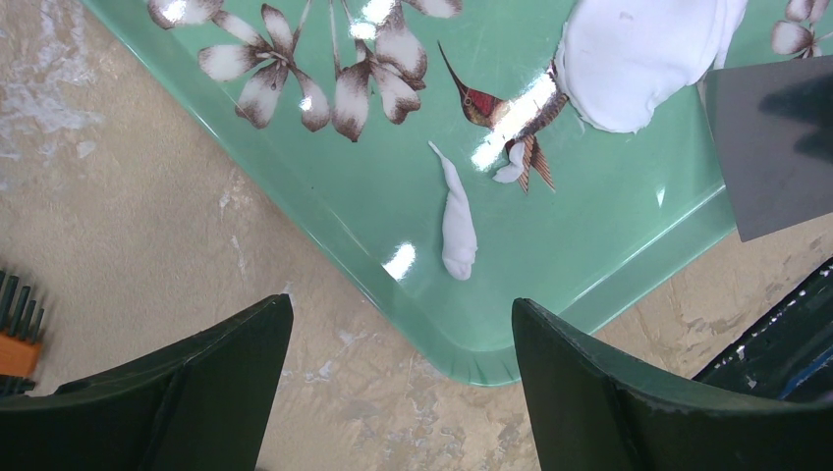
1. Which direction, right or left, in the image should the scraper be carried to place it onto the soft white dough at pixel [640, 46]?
Left.
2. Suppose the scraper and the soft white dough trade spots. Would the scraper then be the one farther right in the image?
No.
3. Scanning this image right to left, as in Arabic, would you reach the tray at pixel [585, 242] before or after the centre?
Before.
